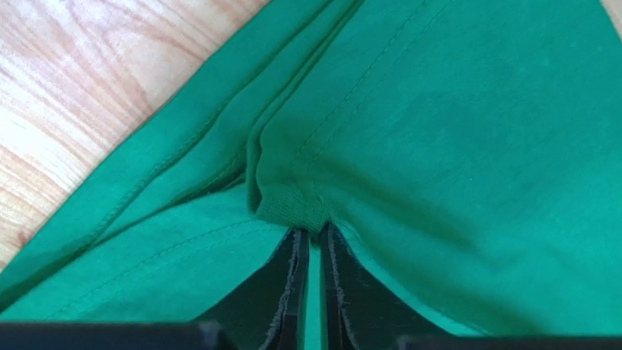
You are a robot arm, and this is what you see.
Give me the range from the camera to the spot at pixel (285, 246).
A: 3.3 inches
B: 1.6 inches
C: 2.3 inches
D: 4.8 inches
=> D
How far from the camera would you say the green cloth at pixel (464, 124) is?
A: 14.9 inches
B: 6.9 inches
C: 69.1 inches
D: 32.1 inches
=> B
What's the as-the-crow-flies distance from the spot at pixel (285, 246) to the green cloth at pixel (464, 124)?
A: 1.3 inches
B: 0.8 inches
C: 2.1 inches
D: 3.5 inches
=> D
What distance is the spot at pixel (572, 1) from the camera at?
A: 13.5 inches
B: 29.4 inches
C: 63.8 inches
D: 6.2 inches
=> D
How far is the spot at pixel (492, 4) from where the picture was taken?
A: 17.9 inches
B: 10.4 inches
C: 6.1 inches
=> C
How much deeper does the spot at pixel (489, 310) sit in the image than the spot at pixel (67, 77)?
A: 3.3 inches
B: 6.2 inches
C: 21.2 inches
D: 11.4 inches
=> A
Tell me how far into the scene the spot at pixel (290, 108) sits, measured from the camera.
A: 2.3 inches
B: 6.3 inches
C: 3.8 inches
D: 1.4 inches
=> B
